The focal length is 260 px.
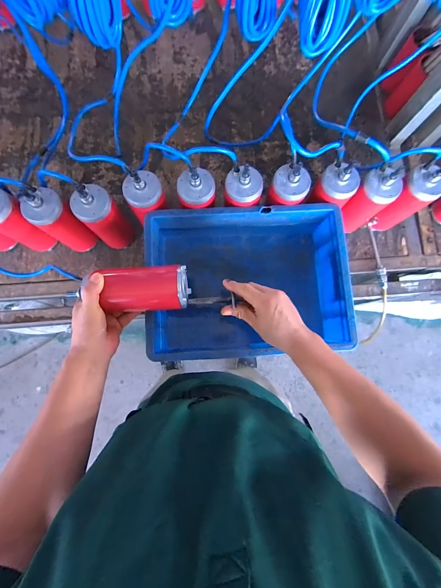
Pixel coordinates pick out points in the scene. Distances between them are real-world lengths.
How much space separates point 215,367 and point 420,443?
1091 mm

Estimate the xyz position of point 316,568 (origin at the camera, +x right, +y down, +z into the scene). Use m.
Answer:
(0.063, 0.180, 0.170)

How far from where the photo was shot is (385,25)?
74.3 centimetres

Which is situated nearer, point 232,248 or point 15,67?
point 232,248

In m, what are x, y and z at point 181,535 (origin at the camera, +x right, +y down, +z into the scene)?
(-0.028, 0.176, 0.190)

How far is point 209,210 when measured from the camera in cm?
53.2

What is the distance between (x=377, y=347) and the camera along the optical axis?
4.670 feet

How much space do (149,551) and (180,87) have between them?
3.070 ft

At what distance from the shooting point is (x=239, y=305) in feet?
1.461

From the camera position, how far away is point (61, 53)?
29.29 inches

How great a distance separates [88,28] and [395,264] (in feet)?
2.551

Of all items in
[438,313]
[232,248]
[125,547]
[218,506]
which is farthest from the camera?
[438,313]

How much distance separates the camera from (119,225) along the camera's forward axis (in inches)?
24.54

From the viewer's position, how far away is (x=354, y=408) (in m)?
0.365

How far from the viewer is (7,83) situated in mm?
717

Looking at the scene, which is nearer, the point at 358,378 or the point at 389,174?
the point at 358,378

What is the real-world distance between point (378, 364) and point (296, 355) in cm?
126.1

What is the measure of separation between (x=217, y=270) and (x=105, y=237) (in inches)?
10.66

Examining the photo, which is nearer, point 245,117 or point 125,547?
point 125,547

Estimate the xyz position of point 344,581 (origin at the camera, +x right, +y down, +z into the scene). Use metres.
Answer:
(0.080, 0.185, 0.167)

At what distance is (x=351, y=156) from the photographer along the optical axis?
728 mm

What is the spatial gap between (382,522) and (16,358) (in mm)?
1660

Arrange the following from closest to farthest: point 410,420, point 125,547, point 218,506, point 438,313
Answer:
1. point 125,547
2. point 218,506
3. point 410,420
4. point 438,313
